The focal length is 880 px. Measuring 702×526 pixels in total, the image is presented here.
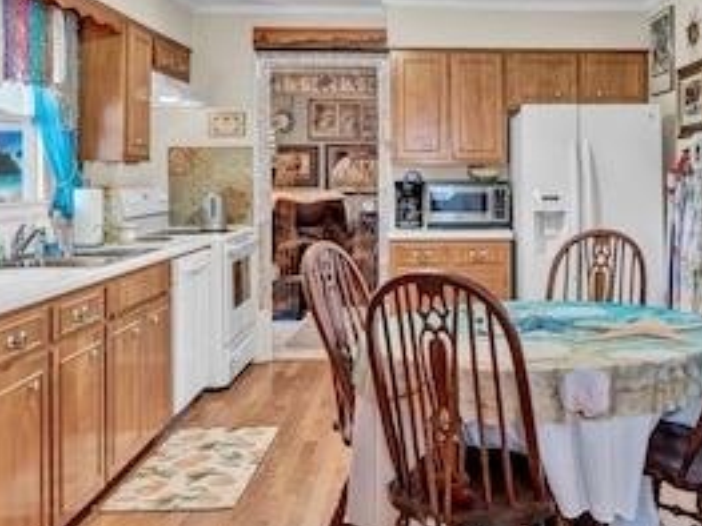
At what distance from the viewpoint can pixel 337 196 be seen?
877cm

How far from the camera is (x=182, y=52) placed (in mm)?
5903

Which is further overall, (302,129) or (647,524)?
(302,129)

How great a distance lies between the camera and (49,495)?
129 inches

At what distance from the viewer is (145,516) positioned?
3.64 metres

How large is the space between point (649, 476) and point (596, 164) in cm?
305

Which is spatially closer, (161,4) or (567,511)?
(567,511)

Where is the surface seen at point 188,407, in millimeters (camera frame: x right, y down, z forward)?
(-863, 776, 5165)

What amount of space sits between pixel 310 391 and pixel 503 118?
7.04 feet

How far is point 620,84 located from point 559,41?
20.2 inches

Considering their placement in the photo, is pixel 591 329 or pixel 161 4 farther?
pixel 161 4

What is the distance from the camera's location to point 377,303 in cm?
231

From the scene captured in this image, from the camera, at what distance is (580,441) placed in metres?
2.51

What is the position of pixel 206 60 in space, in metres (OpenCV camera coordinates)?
(-0.96, -1.40, 6.14)

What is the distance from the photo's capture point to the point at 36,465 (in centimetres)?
316

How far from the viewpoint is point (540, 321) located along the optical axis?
3.07m

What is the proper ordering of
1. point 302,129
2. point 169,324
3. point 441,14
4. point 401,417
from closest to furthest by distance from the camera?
point 401,417 → point 169,324 → point 441,14 → point 302,129

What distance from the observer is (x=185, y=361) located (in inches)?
197

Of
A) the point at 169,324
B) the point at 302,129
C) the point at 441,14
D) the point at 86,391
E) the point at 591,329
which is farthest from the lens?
the point at 302,129

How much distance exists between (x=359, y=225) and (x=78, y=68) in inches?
166

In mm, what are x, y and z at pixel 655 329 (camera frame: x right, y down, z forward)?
(1021, 225, 2859)

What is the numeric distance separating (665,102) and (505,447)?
12.4ft

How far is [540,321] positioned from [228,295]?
2855mm
